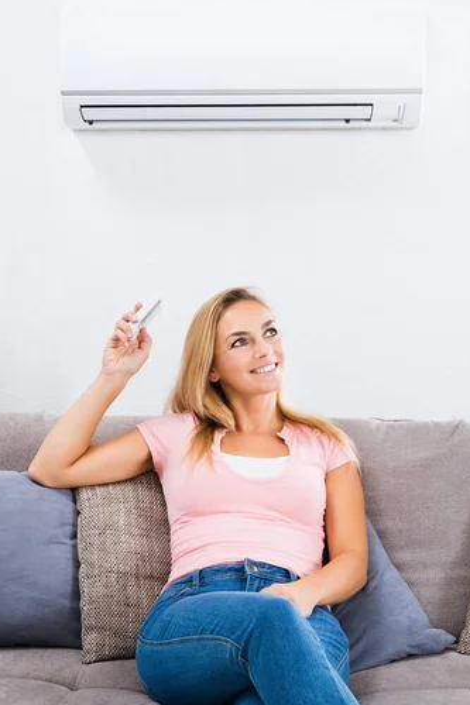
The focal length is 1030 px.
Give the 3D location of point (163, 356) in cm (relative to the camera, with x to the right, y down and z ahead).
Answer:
(-20, 1, 285)

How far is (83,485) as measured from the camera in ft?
7.43

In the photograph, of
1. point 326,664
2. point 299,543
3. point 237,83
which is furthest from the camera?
point 237,83

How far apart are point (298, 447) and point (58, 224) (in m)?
1.02

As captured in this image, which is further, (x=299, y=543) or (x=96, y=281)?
(x=96, y=281)

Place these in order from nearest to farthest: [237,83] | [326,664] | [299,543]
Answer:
[326,664]
[299,543]
[237,83]

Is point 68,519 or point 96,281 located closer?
point 68,519

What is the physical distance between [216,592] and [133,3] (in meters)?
1.58

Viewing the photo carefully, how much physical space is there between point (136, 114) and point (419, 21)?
767 millimetres

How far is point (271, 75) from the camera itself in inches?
103

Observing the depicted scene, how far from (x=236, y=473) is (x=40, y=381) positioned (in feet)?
2.92

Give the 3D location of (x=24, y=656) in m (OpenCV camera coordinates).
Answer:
(-0.44, 0.63, 2.14)

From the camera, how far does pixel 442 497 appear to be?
7.55 feet

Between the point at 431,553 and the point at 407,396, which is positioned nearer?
the point at 431,553

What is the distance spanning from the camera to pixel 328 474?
225cm

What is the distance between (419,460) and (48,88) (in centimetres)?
142

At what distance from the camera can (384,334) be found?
2.83 m

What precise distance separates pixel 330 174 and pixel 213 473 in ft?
3.30

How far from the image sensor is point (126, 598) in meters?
2.15

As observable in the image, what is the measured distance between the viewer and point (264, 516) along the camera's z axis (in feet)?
7.03

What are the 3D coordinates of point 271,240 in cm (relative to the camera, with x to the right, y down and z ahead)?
(10, -31, 282)

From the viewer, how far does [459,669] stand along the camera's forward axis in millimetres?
2058

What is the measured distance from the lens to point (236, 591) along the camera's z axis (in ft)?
6.31
